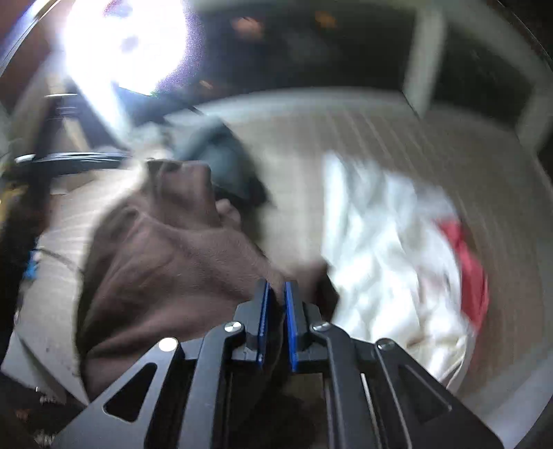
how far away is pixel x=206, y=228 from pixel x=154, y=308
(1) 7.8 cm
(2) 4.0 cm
1

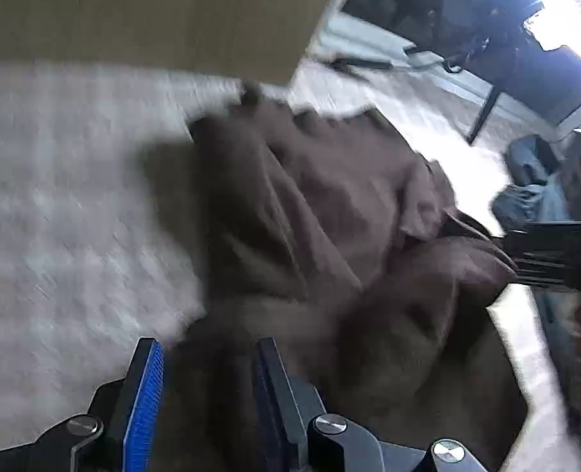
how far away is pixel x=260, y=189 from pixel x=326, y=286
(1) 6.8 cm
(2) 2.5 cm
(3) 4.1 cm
1

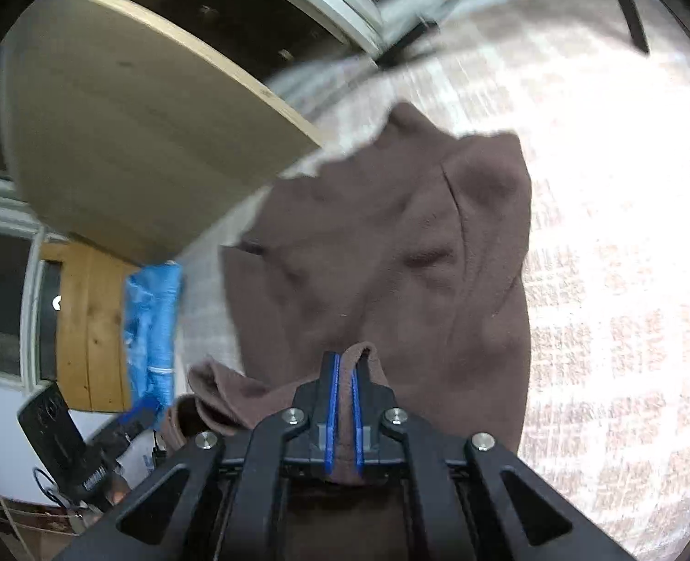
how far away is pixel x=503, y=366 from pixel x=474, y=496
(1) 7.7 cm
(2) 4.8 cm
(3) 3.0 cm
1

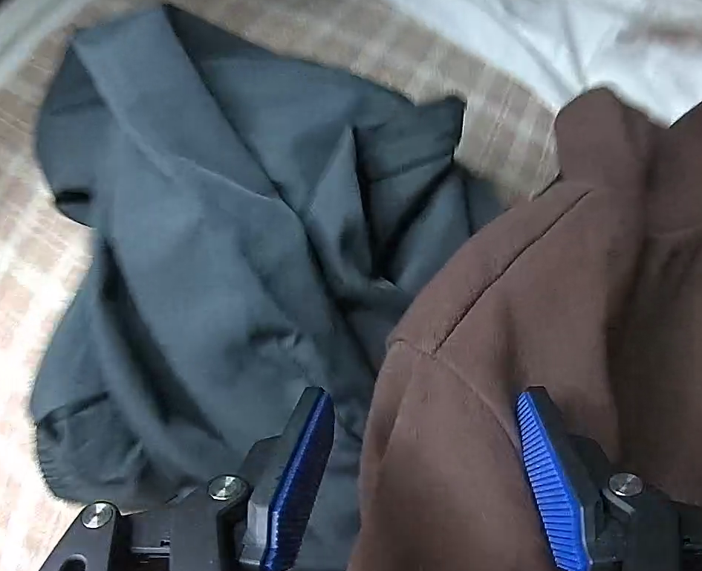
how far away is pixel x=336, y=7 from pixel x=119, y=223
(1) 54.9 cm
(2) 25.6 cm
2

